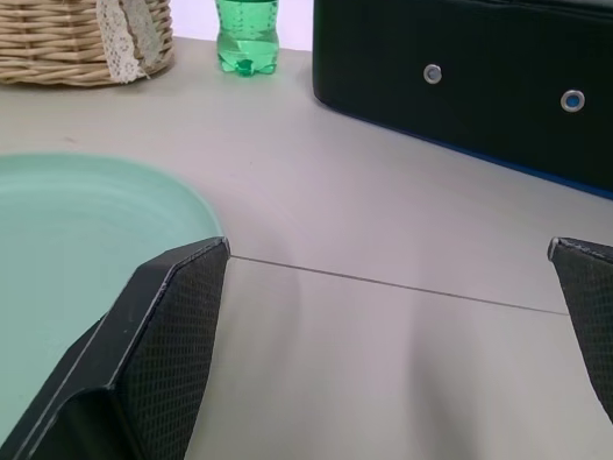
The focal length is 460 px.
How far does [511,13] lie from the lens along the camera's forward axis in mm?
276

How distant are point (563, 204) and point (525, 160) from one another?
1.59 inches

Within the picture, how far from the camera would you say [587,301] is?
0.287 feet

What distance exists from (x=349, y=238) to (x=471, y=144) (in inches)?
5.75

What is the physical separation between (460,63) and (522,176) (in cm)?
9.3

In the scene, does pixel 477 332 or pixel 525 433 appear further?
pixel 477 332

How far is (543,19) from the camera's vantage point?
0.268 meters

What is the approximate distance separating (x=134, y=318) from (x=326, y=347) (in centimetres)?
12.9

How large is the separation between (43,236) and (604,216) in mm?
327

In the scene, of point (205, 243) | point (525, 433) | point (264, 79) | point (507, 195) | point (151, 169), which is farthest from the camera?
point (264, 79)

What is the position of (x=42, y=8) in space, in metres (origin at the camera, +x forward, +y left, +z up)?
(0.352, 0.202, 0.169)

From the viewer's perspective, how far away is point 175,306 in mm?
73

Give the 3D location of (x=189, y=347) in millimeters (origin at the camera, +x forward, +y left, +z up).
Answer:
(77, 20, -20)

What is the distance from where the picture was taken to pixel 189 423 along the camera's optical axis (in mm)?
77

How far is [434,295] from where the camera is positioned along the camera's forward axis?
21.6 cm

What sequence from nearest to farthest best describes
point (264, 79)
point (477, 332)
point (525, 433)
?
point (525, 433), point (477, 332), point (264, 79)

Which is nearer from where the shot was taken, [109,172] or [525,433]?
[525,433]

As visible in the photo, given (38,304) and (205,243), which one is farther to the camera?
(38,304)

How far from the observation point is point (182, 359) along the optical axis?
74 millimetres

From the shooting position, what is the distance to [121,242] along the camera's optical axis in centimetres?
21.9

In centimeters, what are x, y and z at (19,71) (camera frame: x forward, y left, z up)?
(36.8, 22.9, 12.6)

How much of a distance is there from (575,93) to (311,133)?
18.5 cm

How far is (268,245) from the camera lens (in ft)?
0.780
